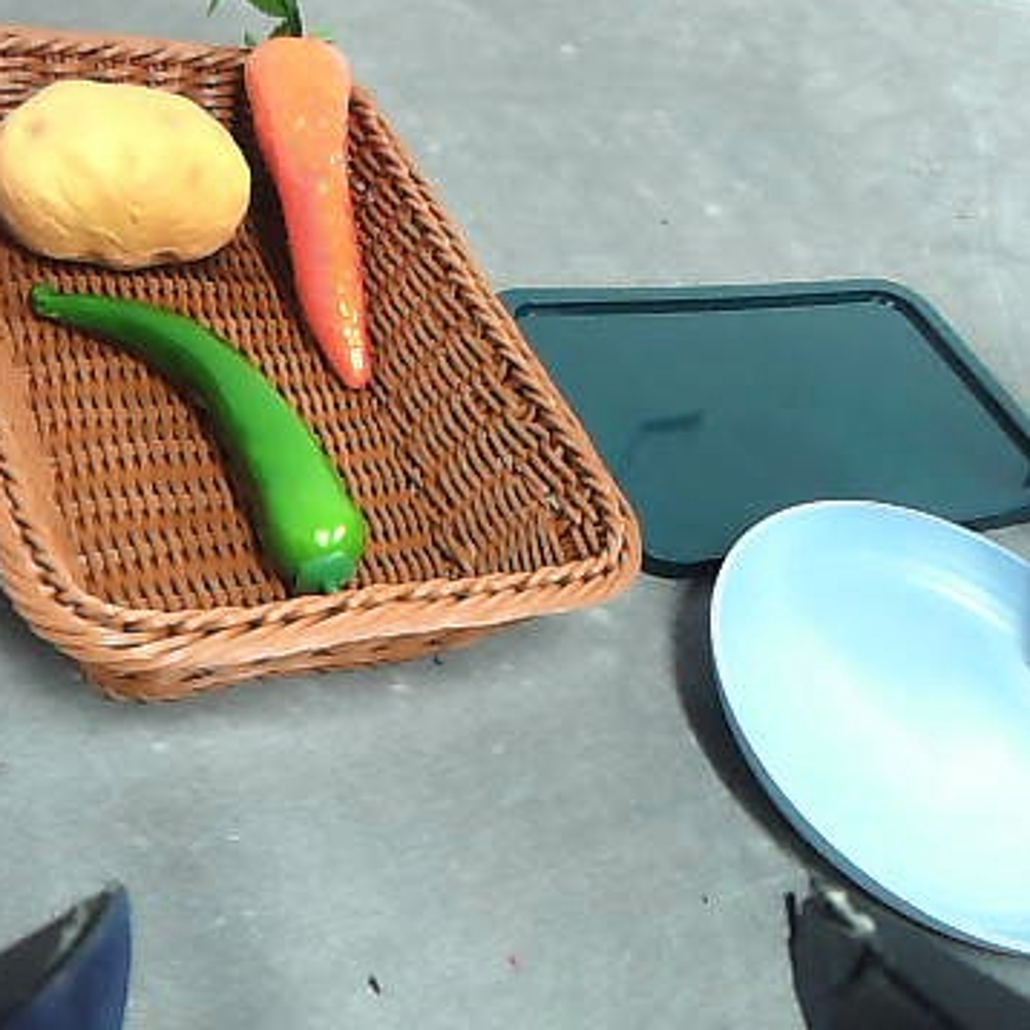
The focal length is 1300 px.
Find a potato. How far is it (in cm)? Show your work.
Position in the image: (113, 171)
Opposite edges: (106, 264), (128, 87)
Size in pixels = √((128 - 106)² + (264 - 87)²) = 178 px
Real size ≈ 6.1 cm
Depth = focal length × real size / size in pixels = 1300 × 6.1 / 178 = 44.6 cm
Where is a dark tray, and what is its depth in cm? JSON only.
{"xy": [778, 404], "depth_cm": 59.3}
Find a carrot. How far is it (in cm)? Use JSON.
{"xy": [312, 171], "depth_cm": 48.9}
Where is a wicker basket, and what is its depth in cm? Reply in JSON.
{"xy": [502, 464], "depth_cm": 44.8}
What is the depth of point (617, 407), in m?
0.553
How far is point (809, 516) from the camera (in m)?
0.514
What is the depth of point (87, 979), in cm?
11.5
